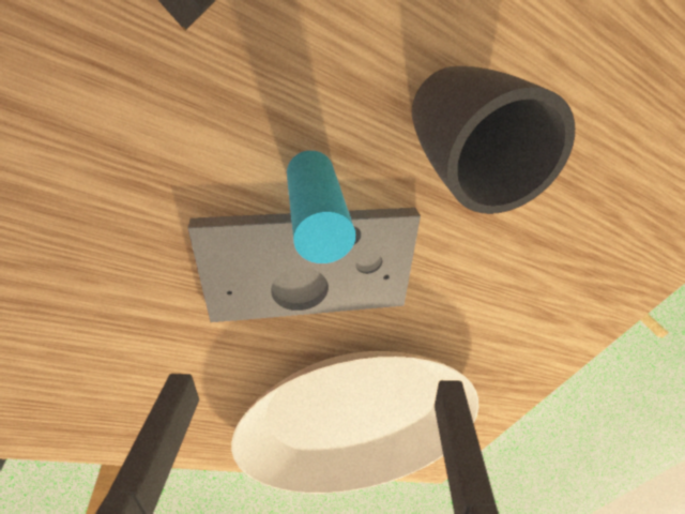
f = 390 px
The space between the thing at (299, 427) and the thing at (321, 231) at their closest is 148mm.
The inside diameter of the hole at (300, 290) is 46mm.
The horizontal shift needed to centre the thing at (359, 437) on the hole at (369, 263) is 222mm.
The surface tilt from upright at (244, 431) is 43°.
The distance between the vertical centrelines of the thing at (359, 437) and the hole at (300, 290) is 208mm.
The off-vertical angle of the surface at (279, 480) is 37°.
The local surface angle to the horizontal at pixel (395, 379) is 0°.
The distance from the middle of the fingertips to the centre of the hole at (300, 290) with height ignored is 95mm.
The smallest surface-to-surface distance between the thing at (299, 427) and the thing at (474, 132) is 176mm.
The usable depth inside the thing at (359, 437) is 33mm.
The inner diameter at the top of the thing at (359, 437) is 265mm.
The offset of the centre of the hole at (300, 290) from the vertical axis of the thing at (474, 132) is 171mm.
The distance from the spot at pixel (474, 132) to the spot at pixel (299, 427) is 371mm.
